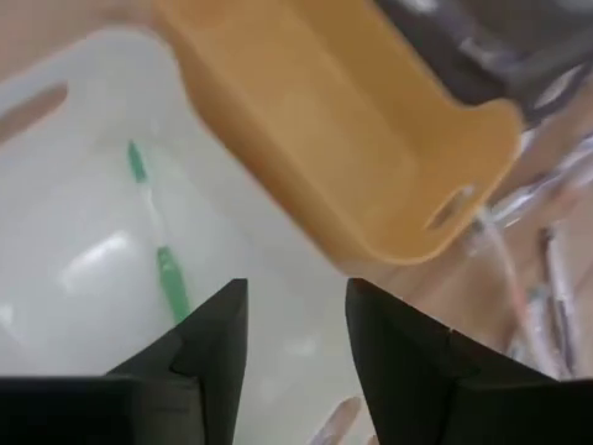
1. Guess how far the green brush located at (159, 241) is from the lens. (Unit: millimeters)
~225 mm
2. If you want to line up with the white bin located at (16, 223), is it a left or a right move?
Left
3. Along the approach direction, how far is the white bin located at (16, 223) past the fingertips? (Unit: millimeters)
~91 mm
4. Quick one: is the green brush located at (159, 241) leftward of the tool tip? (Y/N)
Y
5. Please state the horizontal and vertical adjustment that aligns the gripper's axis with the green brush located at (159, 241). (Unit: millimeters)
71 mm left, 29 mm down
